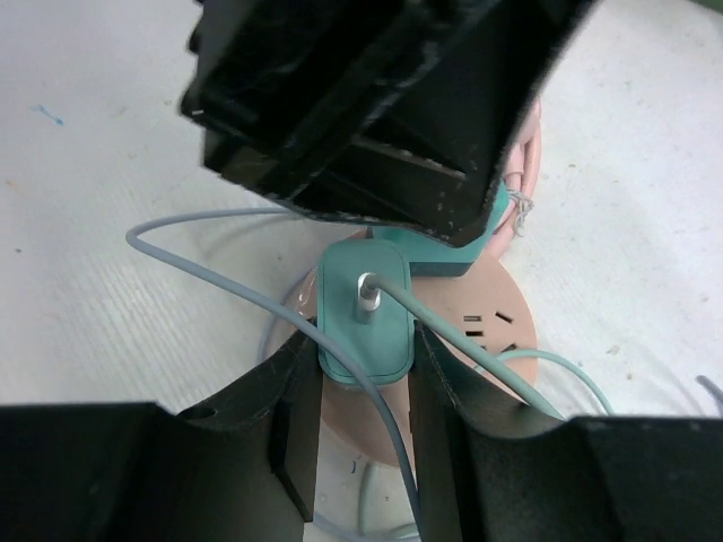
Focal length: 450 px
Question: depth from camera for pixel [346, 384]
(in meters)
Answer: Roughly 0.128 m from the viewpoint.

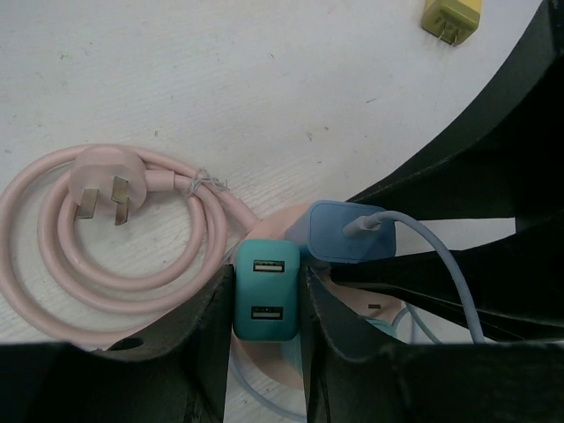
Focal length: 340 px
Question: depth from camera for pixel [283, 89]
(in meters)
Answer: Roughly 0.244 m from the viewpoint.

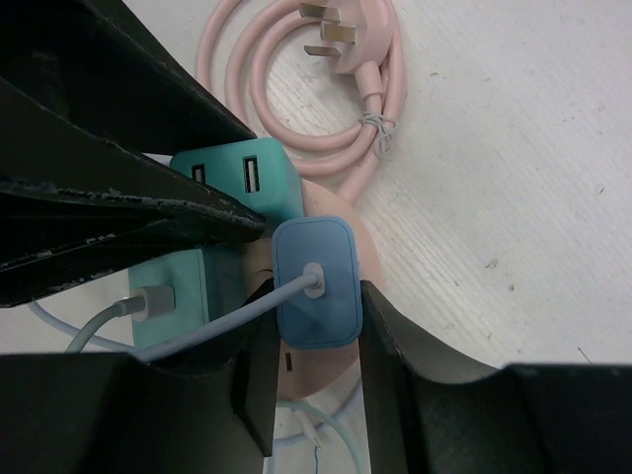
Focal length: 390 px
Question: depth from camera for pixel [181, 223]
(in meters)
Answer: Roughly 0.106 m from the viewpoint.

